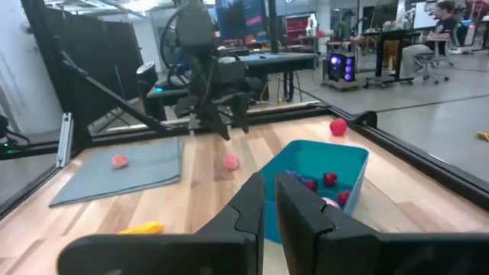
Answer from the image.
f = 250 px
You're trying to reach the dark red fruit at column 330, row 176. Move left or right? -> right
